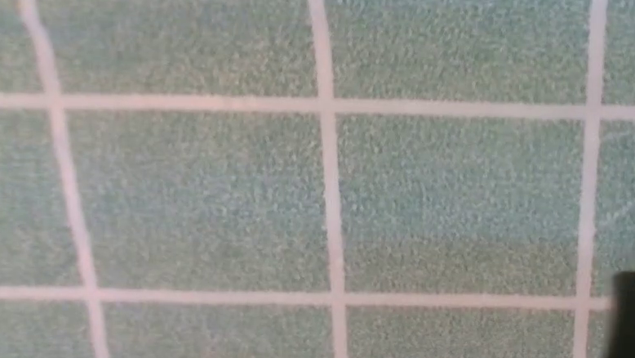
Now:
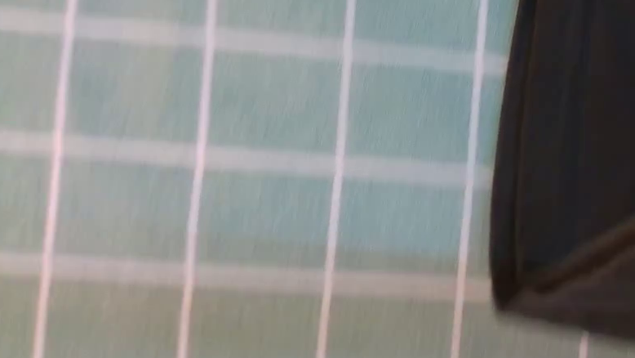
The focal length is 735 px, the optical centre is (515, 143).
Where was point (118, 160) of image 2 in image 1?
out of view
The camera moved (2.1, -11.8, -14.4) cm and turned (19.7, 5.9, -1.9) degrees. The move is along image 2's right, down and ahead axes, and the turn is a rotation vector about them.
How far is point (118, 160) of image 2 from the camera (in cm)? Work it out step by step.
Same point in image 1: out of view, so can't triangulate
Depth ≈ 26.0 cm
